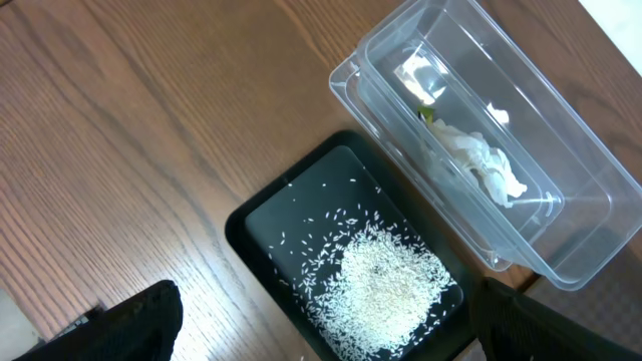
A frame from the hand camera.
With respect to the gripper, is the black tray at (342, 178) located on the left or on the right?
=> right
Would a 120 millimetres advance of the TCP along its approach vector fall short of the black tray?
=> yes
